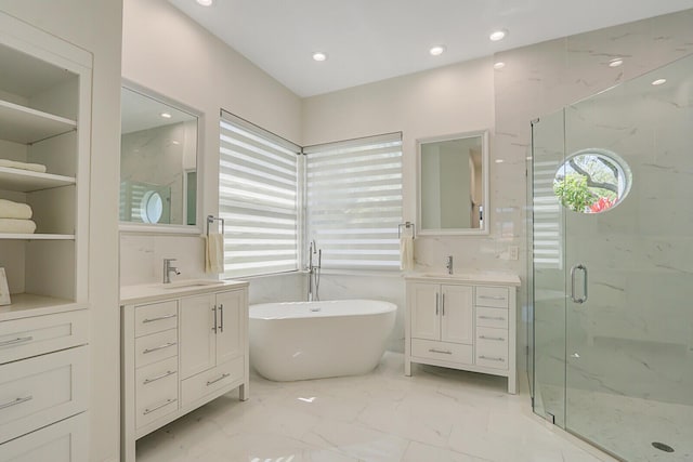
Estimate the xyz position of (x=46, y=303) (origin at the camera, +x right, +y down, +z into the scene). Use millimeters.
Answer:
(-1343, 324, 1526)

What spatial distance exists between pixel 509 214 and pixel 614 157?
35.9 inches

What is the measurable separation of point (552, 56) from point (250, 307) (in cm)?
356

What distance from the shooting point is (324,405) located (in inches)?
96.7

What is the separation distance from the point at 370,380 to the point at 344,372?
230 mm

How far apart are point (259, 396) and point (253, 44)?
299 cm

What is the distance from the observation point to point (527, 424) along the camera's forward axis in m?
2.22

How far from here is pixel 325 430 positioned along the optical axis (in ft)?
7.00

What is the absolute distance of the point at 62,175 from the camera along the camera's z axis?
5.29ft

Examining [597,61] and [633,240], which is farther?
[597,61]

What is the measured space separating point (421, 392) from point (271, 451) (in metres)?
1.29

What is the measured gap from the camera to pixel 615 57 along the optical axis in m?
2.85

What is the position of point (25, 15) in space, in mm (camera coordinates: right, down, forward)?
(-1321, -887, 1405)

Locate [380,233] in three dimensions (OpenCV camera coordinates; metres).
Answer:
(0.38, 0.02, 3.78)

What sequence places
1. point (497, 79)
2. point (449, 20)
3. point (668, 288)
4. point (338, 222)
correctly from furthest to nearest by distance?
point (338, 222)
point (497, 79)
point (449, 20)
point (668, 288)

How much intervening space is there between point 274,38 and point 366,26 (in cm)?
81

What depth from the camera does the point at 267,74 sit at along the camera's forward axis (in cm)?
359

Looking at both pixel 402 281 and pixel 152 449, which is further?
pixel 402 281

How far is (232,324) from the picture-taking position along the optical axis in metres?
2.42

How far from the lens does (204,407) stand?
2436mm

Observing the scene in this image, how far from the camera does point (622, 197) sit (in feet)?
8.00

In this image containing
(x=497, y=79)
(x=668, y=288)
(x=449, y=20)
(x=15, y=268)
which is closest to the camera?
(x=15, y=268)

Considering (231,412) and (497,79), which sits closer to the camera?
(231,412)
